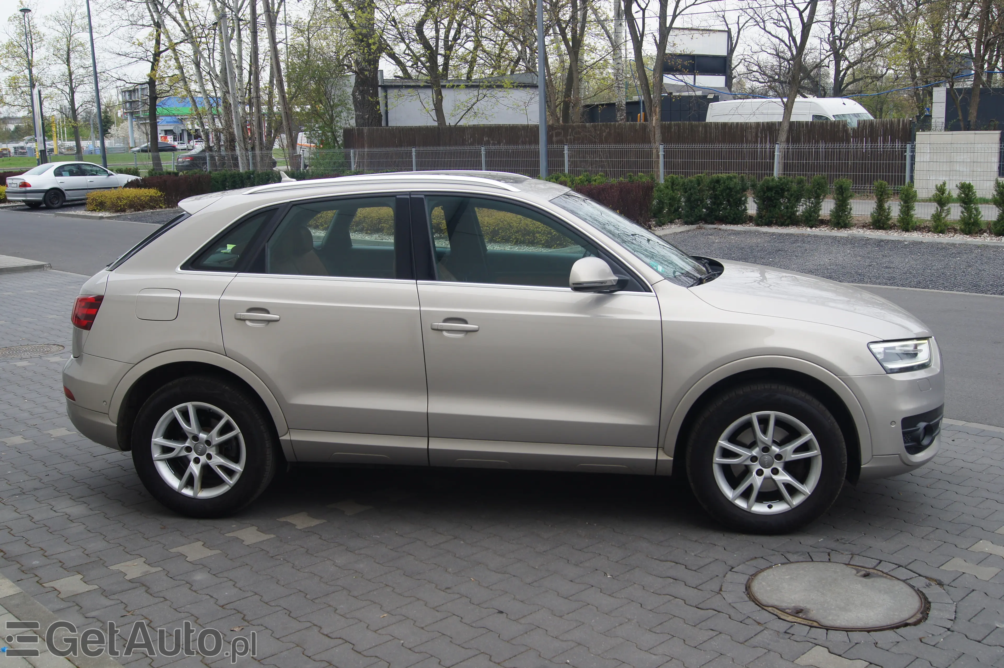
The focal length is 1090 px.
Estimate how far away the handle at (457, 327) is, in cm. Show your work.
Opposite edges: (430, 326), (479, 328)
Actual size ≈ 21.5 cm
Apparent size = sqrt((479 - 430)^2 + (328 - 326)^2) = 49 px
Depth = focal length * actual size / apparent size = 1090 * 21.5 / 49 = 478.3 cm
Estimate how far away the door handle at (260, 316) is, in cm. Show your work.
Opposite edges: (234, 315), (280, 318)
Actual size ≈ 20.8 cm
Apparent size = sqrt((280 - 234)^2 + (318 - 315)^2) = 46 px
Depth = focal length * actual size / apparent size = 1090 * 20.8 / 46 = 492.9 cm
